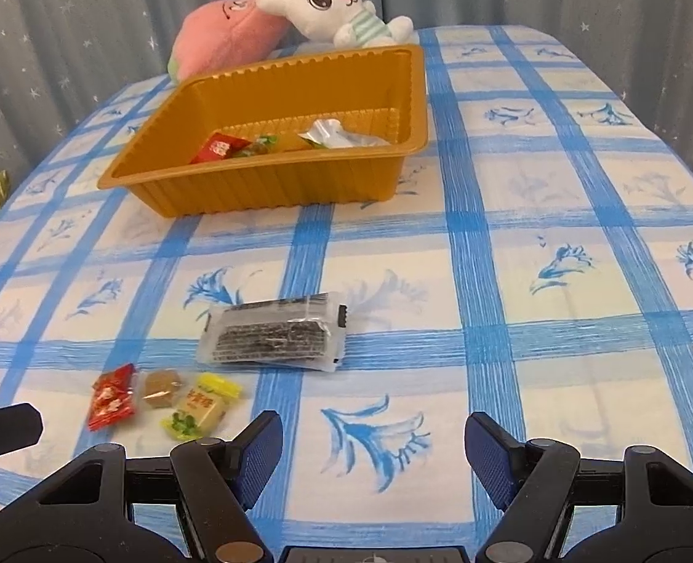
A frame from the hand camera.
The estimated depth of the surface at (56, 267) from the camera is 0.38 metres.
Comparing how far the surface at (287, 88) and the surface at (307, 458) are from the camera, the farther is the surface at (287, 88).
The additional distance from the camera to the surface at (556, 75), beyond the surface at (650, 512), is 0.44 metres.
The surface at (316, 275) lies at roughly 0.31 metres from the camera.
